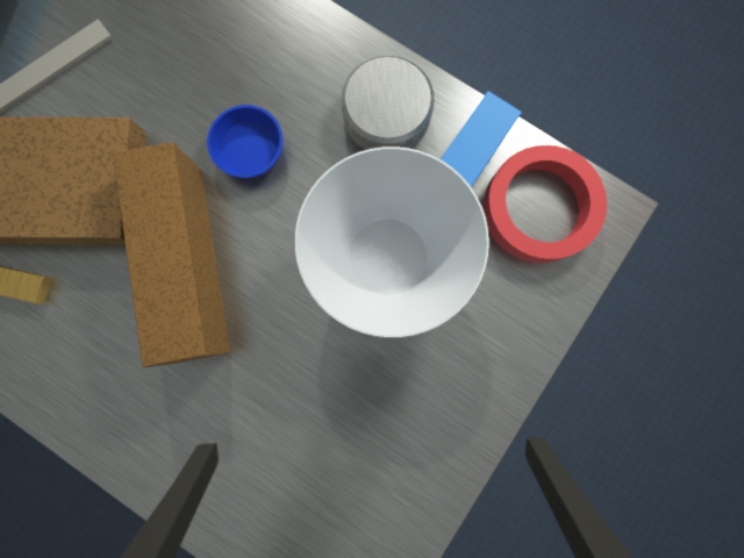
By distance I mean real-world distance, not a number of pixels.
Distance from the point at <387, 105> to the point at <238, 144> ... 0.15 m
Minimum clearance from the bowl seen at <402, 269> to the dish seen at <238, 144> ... 0.08 m
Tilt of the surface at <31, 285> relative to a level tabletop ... 0°
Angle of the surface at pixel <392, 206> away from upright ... 29°
